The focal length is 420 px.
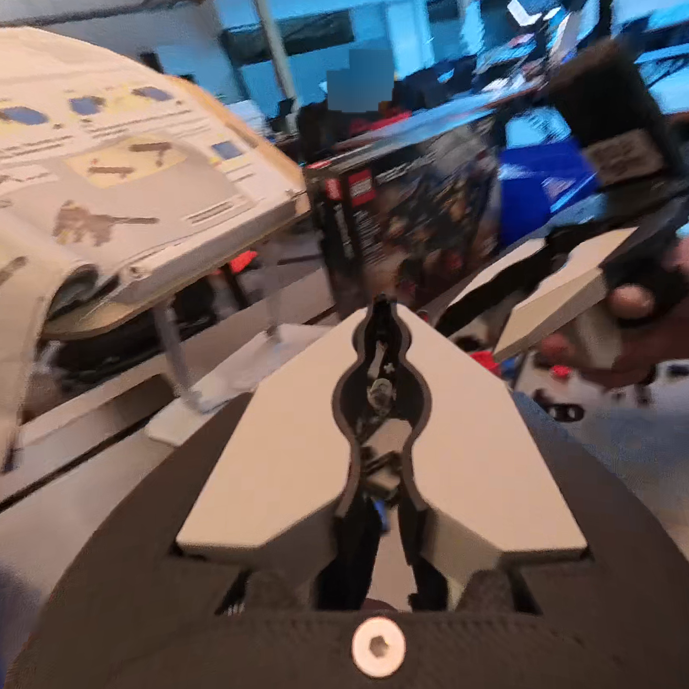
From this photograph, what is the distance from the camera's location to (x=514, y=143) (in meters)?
3.329

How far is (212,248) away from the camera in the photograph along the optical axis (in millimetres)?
382

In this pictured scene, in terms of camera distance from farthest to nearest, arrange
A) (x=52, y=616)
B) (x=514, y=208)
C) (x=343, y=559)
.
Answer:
(x=514, y=208)
(x=343, y=559)
(x=52, y=616)

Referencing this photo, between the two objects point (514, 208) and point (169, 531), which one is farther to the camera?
point (514, 208)

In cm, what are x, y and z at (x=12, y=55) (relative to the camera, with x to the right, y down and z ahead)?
(-32.0, -28.0, 45.1)

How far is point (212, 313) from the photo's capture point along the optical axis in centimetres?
152.3

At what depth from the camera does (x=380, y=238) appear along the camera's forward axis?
1.518 feet

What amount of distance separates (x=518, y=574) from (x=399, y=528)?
23.9 cm

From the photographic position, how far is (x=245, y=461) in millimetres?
79

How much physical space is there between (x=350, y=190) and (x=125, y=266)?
212mm

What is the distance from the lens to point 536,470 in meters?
0.073

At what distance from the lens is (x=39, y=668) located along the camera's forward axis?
0.054 m

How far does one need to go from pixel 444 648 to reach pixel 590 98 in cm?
27.6

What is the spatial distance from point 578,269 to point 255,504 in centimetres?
19.2

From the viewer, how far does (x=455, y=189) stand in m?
0.511

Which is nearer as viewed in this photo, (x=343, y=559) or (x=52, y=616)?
(x=52, y=616)

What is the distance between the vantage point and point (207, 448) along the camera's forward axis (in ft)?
0.271

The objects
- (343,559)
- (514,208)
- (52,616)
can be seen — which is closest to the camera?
(52,616)

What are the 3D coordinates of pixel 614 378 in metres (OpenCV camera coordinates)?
(0.174, 0.022, 0.256)

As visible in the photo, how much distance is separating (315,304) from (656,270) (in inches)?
19.22

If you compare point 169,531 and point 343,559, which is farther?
point 343,559

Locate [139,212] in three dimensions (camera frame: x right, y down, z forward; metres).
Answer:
(-0.168, -0.108, 0.369)

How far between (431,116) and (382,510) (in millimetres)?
2842
